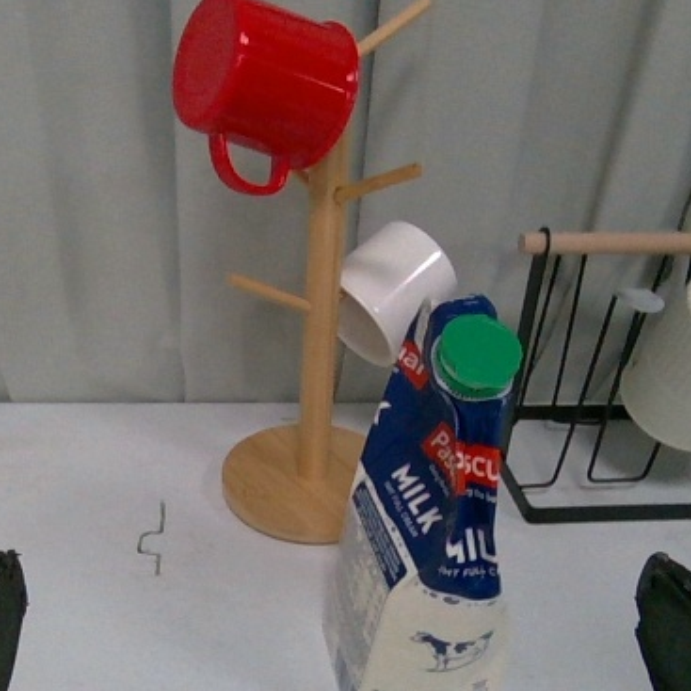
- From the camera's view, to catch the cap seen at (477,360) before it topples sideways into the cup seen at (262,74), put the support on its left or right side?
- Left
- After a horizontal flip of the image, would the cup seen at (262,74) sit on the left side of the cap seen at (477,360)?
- No
